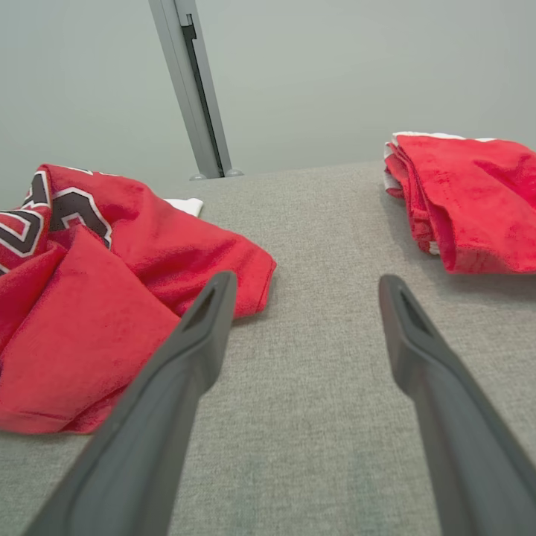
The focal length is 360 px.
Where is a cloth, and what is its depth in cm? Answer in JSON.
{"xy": [13, 307], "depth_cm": 17.6}
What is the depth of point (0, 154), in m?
0.639
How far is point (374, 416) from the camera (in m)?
0.173
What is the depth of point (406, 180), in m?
0.250
